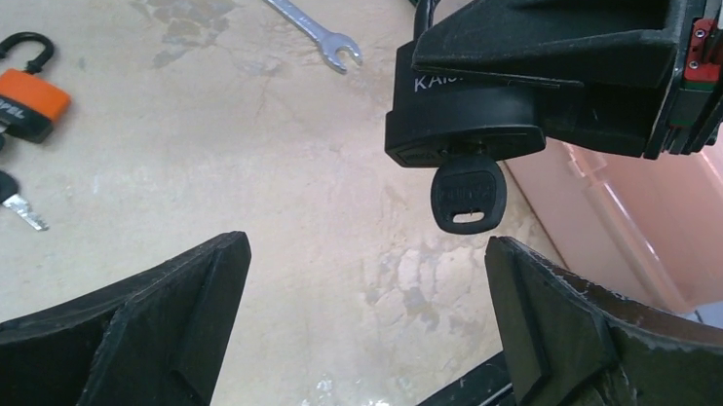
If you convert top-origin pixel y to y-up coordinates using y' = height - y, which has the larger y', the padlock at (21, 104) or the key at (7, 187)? the padlock
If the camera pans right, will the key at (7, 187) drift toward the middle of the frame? no
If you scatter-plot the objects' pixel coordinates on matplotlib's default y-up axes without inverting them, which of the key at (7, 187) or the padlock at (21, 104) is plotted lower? the padlock
